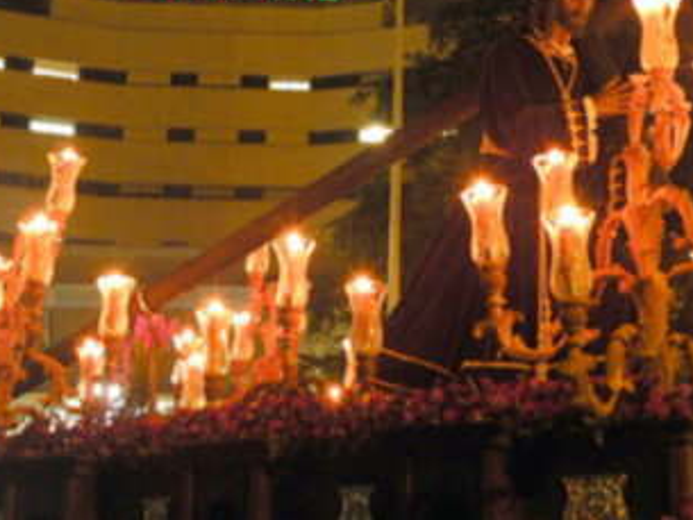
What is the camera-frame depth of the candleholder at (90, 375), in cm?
720.0
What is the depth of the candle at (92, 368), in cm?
720.0
